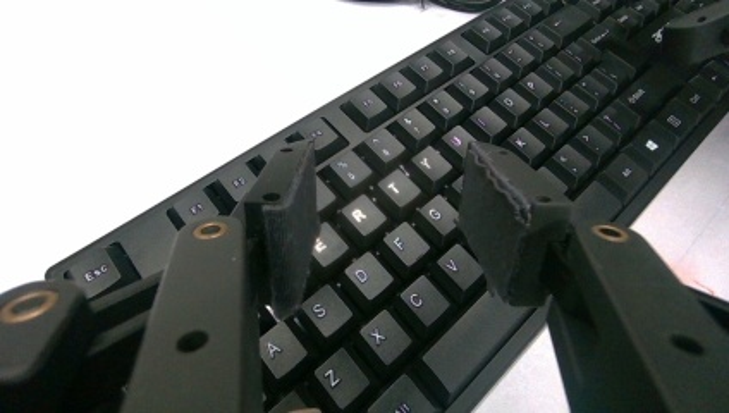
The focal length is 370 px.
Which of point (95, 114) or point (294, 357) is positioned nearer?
point (294, 357)

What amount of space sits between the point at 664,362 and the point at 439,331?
8.6 cm

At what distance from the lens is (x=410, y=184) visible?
149mm

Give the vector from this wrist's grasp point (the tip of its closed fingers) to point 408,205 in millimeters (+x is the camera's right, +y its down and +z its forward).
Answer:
(12, 4, 39)

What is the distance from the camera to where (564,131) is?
0.170 meters

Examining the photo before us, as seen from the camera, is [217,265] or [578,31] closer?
[217,265]

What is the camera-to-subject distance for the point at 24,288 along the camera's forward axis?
6.1 cm

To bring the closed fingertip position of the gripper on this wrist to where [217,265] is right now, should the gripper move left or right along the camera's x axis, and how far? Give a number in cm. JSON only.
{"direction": "left", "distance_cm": 3.1}

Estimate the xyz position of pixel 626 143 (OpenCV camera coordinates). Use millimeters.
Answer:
(126, -30, 178)

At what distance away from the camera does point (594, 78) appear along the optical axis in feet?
0.627

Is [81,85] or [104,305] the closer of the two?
[104,305]

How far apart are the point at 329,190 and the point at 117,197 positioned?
9.4 centimetres

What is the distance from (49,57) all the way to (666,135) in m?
0.313

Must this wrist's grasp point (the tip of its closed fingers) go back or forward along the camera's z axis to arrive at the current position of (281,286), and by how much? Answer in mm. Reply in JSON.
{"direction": "back", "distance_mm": 25}

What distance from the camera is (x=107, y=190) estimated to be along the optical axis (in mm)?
161

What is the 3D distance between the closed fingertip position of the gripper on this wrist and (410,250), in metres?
0.038

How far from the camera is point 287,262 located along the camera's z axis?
0.267ft

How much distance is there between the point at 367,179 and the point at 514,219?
77mm

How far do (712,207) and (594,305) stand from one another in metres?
0.178

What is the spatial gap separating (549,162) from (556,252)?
101 mm

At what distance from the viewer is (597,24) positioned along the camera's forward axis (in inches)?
8.46

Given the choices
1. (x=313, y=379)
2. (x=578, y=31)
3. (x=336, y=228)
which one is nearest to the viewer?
(x=313, y=379)

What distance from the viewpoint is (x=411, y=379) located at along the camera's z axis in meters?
0.119

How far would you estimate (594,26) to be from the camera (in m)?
0.214

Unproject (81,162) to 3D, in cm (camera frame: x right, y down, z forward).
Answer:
(-12.7, -2.0, 16.6)

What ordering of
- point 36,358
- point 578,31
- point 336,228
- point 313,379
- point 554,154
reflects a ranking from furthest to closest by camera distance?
point 578,31 > point 554,154 > point 336,228 > point 313,379 > point 36,358

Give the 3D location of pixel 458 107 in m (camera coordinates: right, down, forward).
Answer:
(0.043, -0.045, 0.170)
